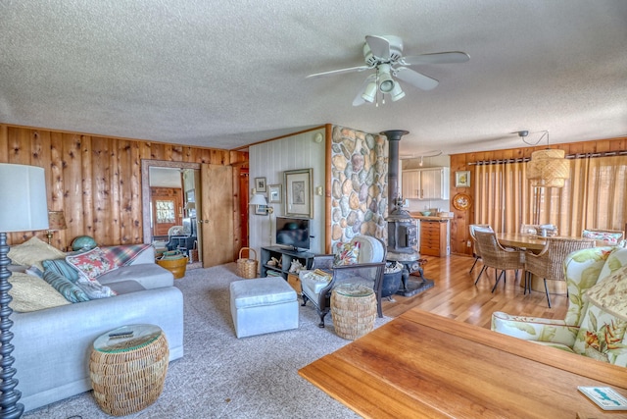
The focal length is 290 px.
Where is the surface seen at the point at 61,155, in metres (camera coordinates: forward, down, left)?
(4.41, -0.82, 3.82)

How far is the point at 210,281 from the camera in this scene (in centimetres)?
487

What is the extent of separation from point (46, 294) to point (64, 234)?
3.17 metres

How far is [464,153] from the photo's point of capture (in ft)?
22.2

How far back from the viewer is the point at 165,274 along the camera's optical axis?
3674 mm

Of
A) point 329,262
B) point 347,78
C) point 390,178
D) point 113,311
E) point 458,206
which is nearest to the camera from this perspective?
point 113,311

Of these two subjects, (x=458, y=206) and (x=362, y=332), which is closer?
(x=362, y=332)

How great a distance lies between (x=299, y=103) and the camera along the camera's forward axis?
10.4 ft

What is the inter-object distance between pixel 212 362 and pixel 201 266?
12.0ft

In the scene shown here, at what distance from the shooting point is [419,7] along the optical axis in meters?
1.57

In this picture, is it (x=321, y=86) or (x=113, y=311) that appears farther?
(x=321, y=86)

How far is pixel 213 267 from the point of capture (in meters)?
5.84

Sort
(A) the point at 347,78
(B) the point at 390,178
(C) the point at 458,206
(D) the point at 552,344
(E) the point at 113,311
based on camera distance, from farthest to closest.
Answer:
(C) the point at 458,206, (B) the point at 390,178, (A) the point at 347,78, (E) the point at 113,311, (D) the point at 552,344

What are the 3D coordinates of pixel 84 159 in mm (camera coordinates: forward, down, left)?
(4605, -789, 3611)

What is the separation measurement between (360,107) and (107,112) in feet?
9.79

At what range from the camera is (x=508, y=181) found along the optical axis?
19.9ft

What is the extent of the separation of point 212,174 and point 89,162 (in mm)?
1952

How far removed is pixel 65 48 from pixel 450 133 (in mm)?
4701

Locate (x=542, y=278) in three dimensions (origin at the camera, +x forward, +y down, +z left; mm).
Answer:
(3986, 937, -3125)

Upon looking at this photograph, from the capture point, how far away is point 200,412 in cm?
186

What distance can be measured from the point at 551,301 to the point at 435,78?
343cm

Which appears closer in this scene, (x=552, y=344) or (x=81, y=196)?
(x=552, y=344)

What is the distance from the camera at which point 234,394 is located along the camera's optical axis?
203cm
